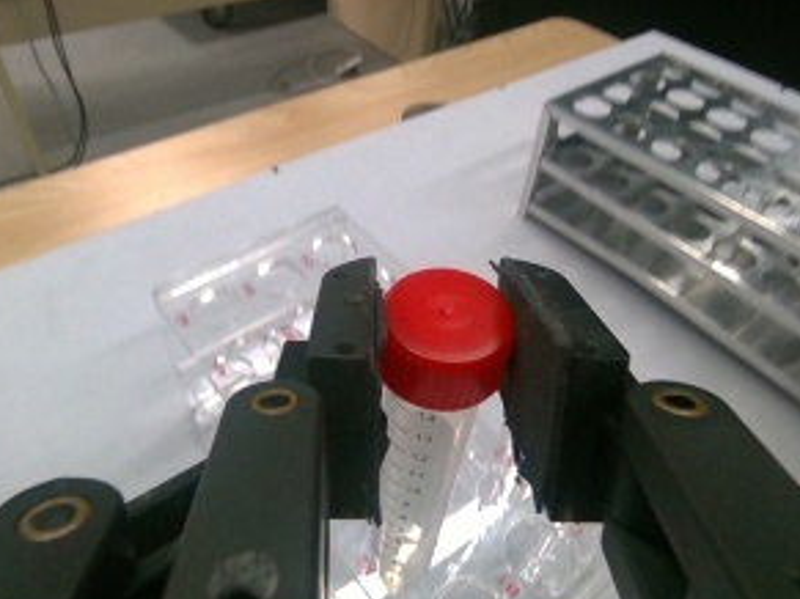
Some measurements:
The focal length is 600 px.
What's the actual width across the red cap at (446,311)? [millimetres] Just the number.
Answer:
18
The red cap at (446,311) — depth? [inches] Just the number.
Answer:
4
